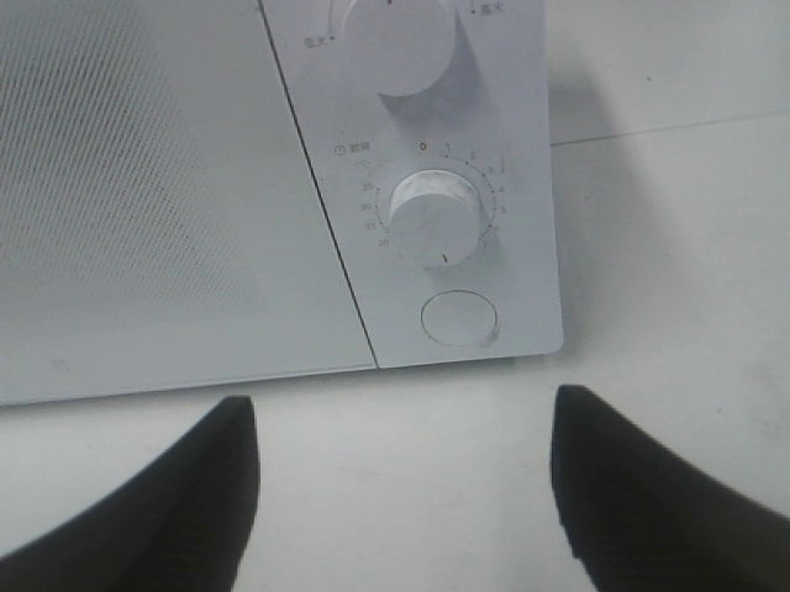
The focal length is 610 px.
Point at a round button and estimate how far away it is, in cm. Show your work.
Location: (461, 316)
Edge pixels: (421, 318), (496, 318)
Span in the image = 496 − 421 = 75 px
Actual span ≈ 3.5 cm
Distance = focal length × actual span ÷ span in the image = 610 × 3.5 ÷ 75 = 28.5 cm
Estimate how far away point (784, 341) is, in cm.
31.3
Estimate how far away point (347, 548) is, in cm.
25.6
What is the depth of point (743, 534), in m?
0.075
